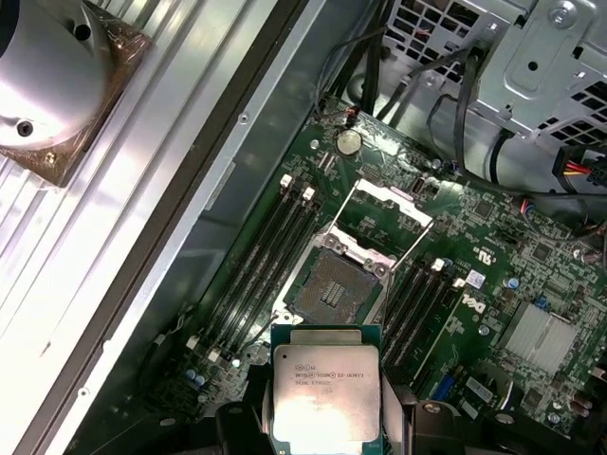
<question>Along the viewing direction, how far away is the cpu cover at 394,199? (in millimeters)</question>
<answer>308</answer>
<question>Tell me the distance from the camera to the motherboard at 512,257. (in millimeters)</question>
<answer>304</answer>
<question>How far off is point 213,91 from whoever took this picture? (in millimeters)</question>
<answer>339</answer>
